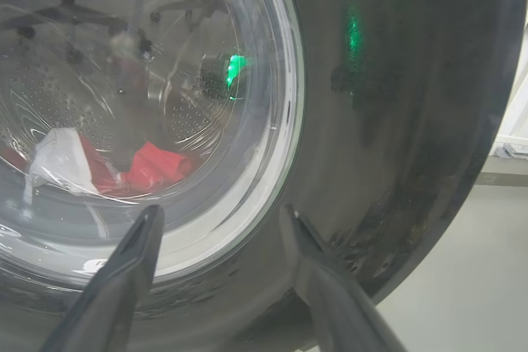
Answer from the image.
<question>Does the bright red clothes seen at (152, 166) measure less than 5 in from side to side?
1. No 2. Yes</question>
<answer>2.</answer>
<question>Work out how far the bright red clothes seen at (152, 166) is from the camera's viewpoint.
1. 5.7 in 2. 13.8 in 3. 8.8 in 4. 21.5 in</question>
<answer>2.</answer>
